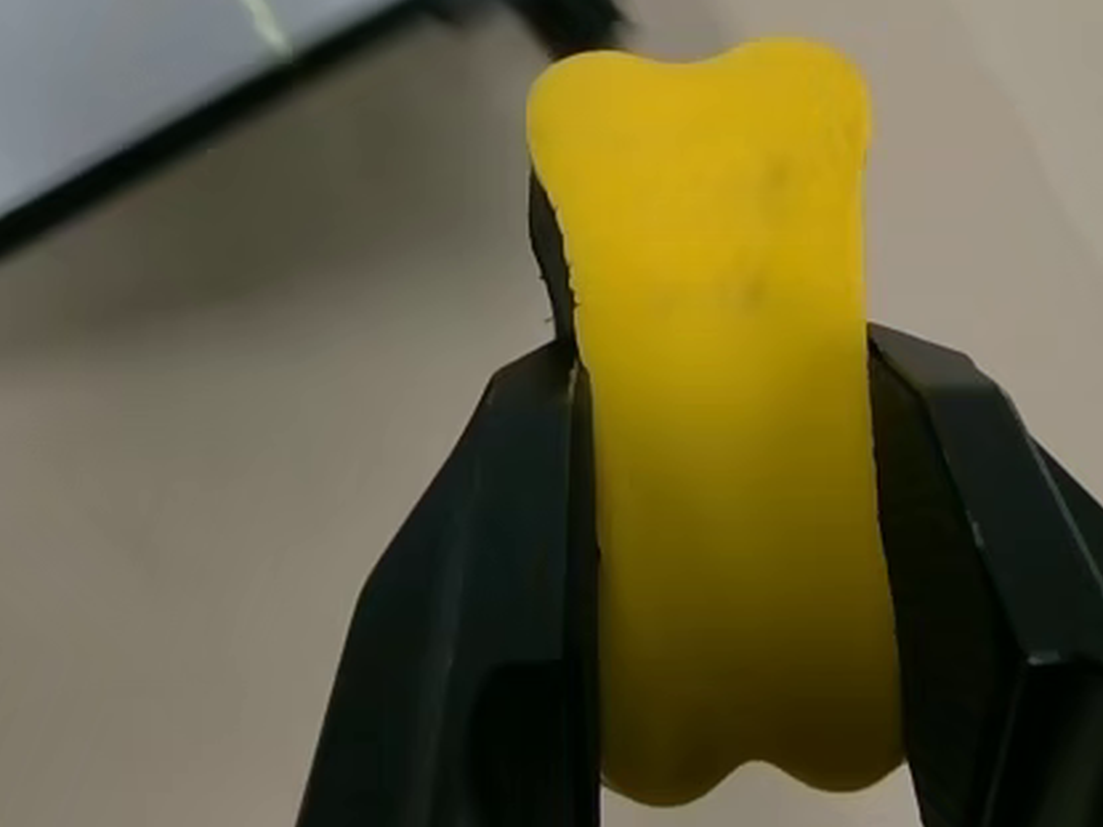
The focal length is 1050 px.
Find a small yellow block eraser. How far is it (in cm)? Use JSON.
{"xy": [700, 182], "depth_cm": 8.8}
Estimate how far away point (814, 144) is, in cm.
9.0
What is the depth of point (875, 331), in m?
0.092
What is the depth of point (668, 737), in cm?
7.9
